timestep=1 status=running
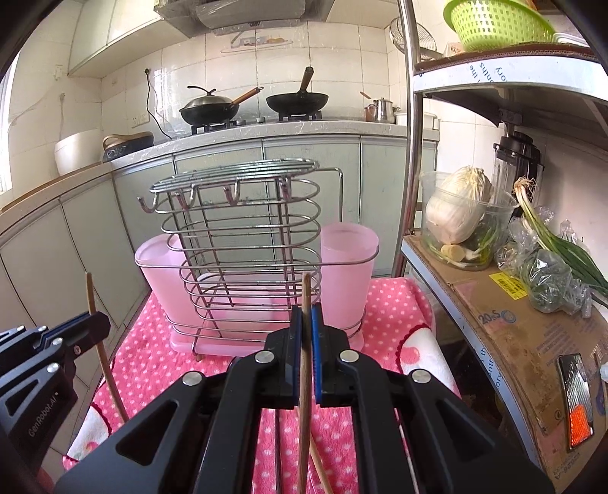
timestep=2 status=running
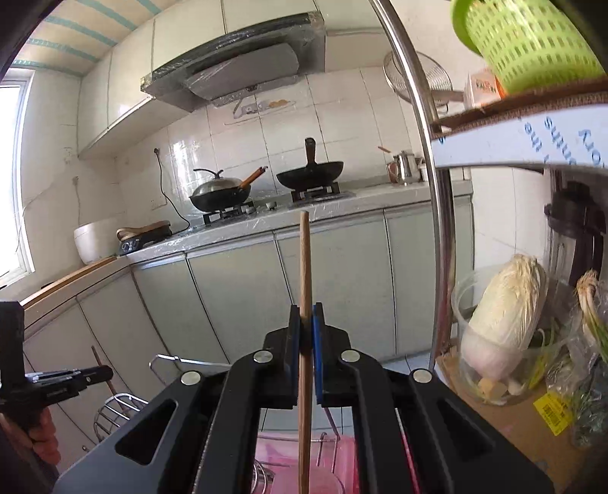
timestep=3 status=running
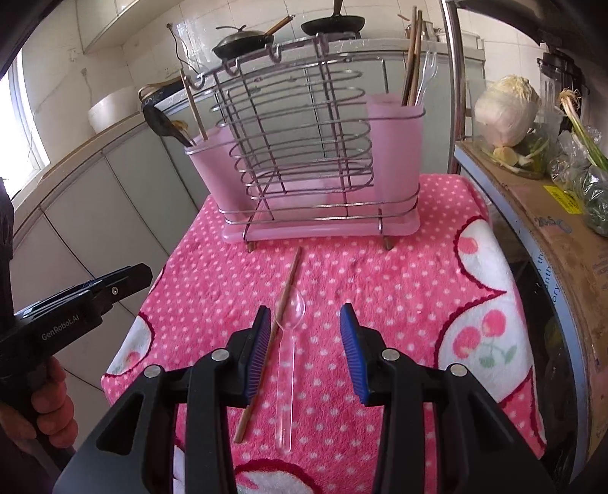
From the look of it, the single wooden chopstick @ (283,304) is 26 centimetres from the camera.
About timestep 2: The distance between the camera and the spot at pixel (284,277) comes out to 88 centimetres.
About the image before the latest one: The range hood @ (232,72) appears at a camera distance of 93 centimetres.
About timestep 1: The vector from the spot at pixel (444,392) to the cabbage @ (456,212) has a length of 41 centimetres.
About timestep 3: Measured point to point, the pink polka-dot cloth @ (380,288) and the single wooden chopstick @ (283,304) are 11 centimetres apart.
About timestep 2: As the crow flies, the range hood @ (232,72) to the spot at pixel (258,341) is 135 centimetres.
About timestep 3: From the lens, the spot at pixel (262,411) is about 18 centimetres away.
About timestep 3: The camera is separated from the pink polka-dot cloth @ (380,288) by 24 centimetres.
